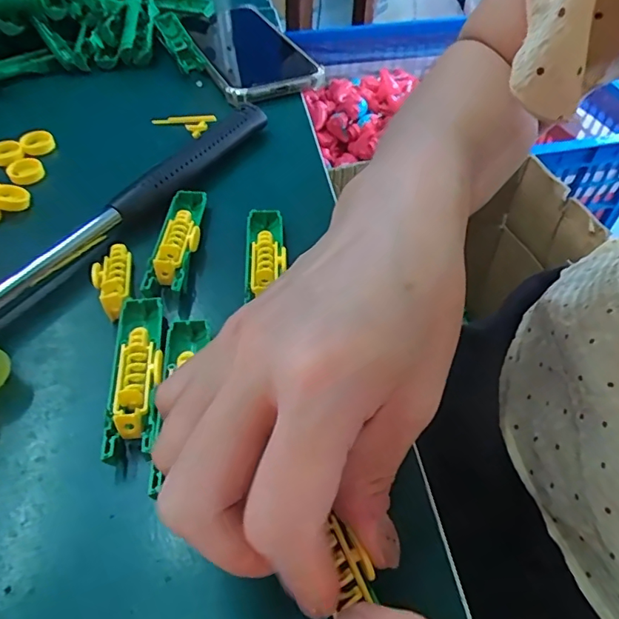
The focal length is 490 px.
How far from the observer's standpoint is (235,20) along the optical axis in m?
0.554

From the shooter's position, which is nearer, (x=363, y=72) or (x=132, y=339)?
(x=132, y=339)

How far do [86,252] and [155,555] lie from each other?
15.0cm

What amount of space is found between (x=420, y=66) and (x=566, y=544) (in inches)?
49.34

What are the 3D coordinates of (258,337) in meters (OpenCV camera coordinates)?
(-0.014, 0.008, 0.137)

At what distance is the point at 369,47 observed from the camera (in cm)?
121.9

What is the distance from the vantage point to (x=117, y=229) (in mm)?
258

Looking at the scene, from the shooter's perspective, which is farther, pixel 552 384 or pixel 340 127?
pixel 340 127

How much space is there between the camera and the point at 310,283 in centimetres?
14.7

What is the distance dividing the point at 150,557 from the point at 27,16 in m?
0.400

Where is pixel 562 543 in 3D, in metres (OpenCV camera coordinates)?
(0.150, 0.139, 0.294)

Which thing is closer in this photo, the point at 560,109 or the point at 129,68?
the point at 560,109

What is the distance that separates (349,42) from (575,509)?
3.927 ft

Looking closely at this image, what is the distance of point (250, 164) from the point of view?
0.319 metres

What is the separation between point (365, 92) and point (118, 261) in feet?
3.048

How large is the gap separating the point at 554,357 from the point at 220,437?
26.9 centimetres

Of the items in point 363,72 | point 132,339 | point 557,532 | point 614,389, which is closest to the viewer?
point 132,339

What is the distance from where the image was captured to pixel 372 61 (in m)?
1.229

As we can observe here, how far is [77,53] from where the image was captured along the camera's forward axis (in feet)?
1.236

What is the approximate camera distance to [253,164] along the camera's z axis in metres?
0.320

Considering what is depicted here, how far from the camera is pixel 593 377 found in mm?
279

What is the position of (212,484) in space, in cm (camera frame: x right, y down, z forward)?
(-2.5, 4.5, 12.6)

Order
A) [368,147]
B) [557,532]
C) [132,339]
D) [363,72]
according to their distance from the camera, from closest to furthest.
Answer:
[132,339] → [557,532] → [368,147] → [363,72]
